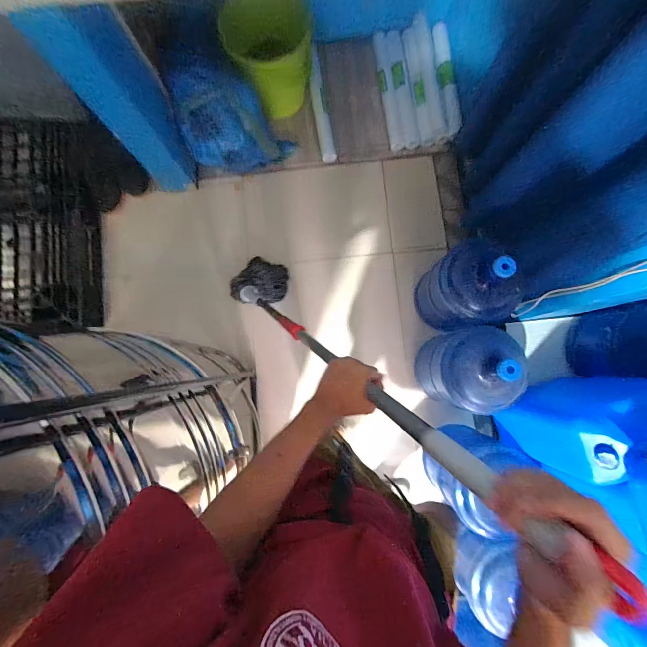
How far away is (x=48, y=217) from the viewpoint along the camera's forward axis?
4.088 ft

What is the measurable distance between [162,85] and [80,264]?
71.2 cm

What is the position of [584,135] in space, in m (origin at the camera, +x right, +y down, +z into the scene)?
(0.593, -0.426, 0.757)

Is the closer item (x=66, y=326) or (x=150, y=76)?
(x=150, y=76)

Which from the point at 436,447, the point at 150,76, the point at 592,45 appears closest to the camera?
the point at 436,447

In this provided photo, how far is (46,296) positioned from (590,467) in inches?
67.43

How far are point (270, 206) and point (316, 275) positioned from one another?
351 mm

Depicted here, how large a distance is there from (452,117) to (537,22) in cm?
47.7

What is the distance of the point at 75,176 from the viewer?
4.165 ft

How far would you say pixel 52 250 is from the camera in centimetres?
124.3

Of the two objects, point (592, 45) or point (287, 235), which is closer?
point (592, 45)

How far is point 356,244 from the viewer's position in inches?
52.40

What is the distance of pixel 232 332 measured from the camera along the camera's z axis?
1.314m

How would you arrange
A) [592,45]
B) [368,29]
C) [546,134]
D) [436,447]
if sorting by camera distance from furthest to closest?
[368,29] > [546,134] > [592,45] > [436,447]

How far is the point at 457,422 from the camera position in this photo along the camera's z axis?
4.255 ft

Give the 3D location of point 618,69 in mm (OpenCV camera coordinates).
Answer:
(582, -500, 658)

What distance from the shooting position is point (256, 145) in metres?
1.216

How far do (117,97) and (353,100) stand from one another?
87.1 centimetres

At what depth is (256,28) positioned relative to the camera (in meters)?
1.126

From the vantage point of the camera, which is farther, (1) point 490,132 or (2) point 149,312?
(2) point 149,312

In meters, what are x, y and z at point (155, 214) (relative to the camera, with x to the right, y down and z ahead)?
(-0.683, -0.442, 1.355)

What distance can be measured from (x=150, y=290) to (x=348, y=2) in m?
1.361

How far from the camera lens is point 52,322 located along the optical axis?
1215mm
